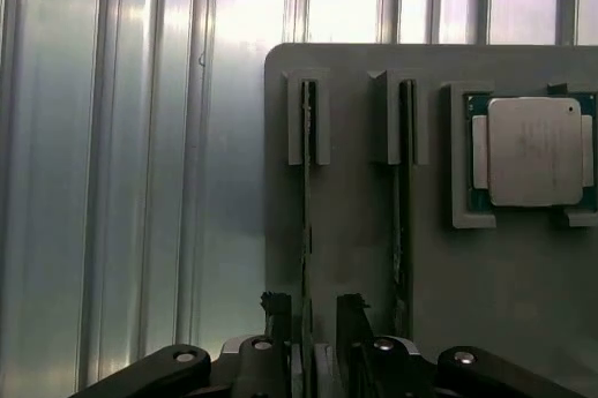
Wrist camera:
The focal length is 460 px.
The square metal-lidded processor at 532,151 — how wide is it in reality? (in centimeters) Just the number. 3.7
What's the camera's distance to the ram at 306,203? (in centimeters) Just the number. 16.4
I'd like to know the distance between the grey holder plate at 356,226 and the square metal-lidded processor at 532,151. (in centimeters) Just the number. 7.5
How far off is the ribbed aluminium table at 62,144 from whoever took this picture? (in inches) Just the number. 7.5
